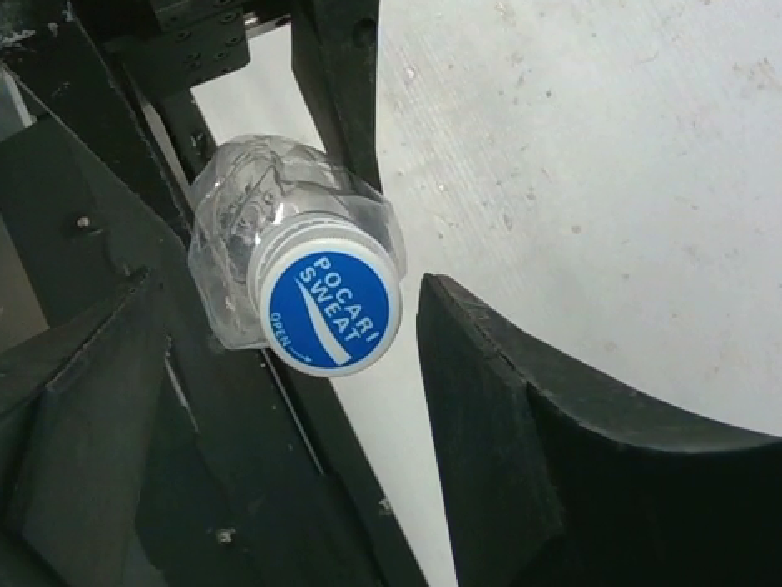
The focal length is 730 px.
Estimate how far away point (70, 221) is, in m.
0.53
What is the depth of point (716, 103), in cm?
47.8
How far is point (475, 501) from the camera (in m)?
0.10
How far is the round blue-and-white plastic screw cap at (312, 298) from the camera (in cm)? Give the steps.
Actual span ≈ 3.0 cm
Edge pixels: (258, 317), (398, 270)
Span in the image = √((398 − 258)² + (317 − 270)²) = 148 px
Depth = focal length × actual span / span in the image = 730 × 3.0 / 148 = 14.8 cm
